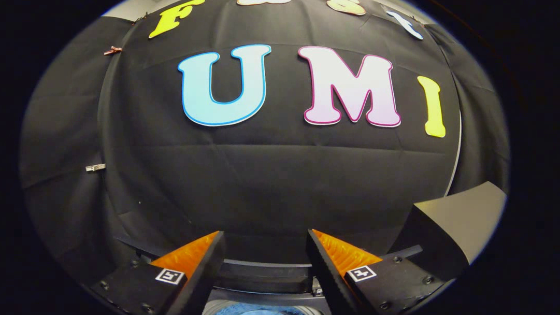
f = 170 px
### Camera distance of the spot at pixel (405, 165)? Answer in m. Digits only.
0.508

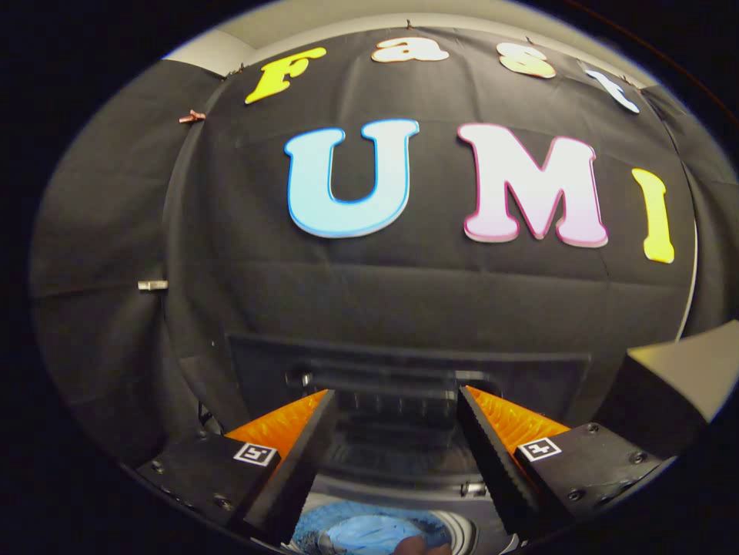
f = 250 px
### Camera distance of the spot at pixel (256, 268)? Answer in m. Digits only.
0.575

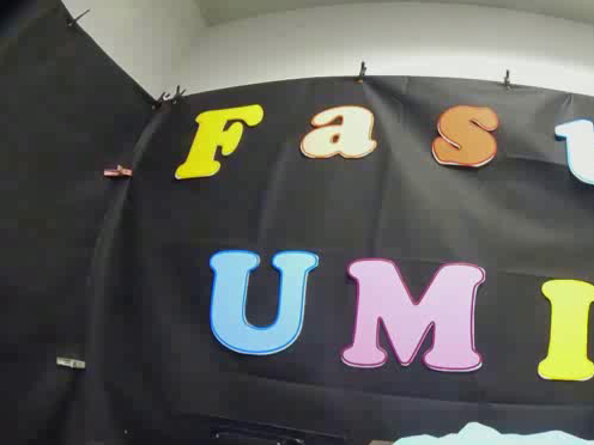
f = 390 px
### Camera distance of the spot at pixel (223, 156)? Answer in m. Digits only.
1.308

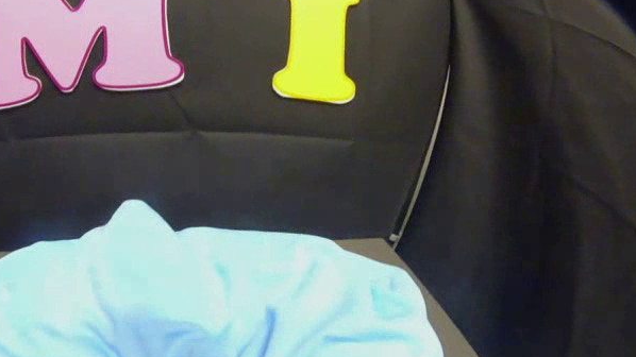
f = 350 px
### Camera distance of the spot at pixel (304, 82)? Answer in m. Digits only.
0.598

